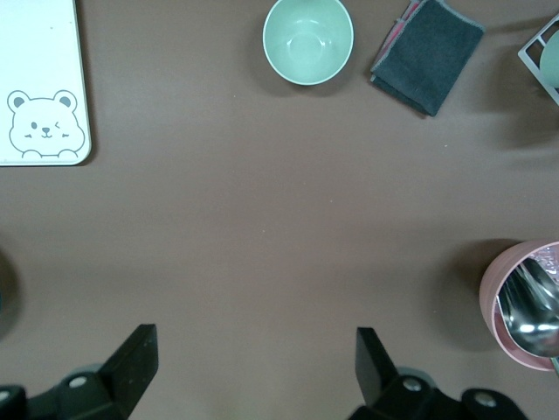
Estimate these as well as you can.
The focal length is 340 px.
Please tell me the depth of the spot at pixel (470, 290) as seen from the camera. Answer in inches. Roughly is fine.

22 inches

Please tell me the depth of the spot at pixel (351, 215) as seen from the camera. Answer in inches. Roughly is fine.

21 inches

Please tell me the depth of the spot at pixel (156, 223) as seen from the camera. Answer in inches. Roughly is fine.

21 inches

Please tell me the depth of the spot at pixel (236, 381) as seen from the camera. Answer in inches. Roughly is fine.

23 inches

Please tell me the depth of the spot at pixel (345, 389) as seen from the camera. Answer in inches. Roughly is fine.

23 inches

Please tell me the depth of the spot at pixel (393, 194) as seen from the camera. Answer in inches. Roughly is fine.

21 inches

The spot at pixel (356, 352): more than 3.3 inches from the lens or not? Write 1 for yes and 0 for no.

1

